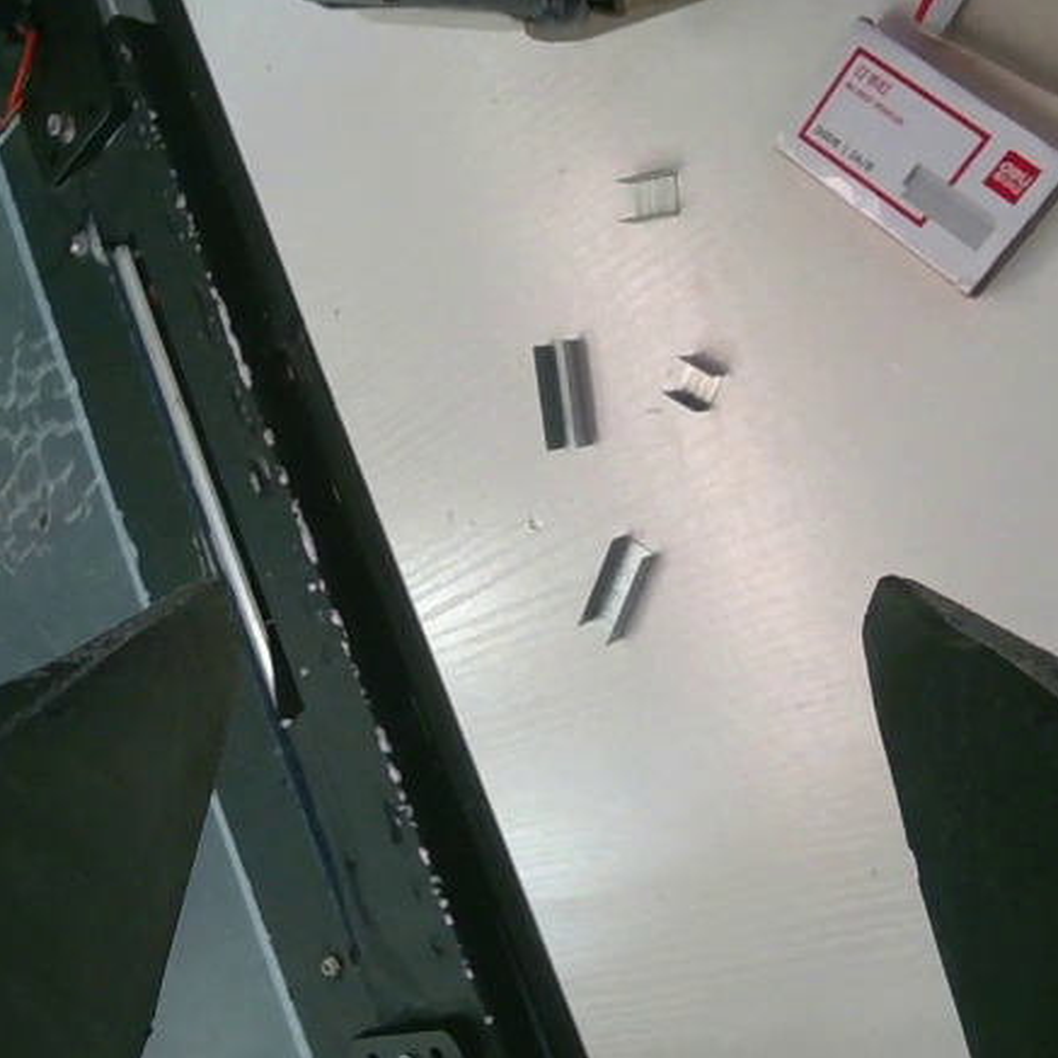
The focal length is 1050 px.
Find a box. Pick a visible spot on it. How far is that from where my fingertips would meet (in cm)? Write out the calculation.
Where the fingertips would meet: at (550, 600), depth ≈ 14.9 cm
Box: at (899, 139), depth ≈ 26.3 cm
Ahead = object depth - fingertip depth = 26.3 - 14.9 = 11.4 cm
Right of the fingertips ≈ 8.7 cm
Down from the fingertips ≈ -10.3 cm
Distance = √(ahead² + right² + down²) = √(11.4² + 8.7² + (-10.3)²) = 17.7 cm
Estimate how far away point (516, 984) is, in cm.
40.0
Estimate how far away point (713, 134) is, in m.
0.31
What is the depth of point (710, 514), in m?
0.32
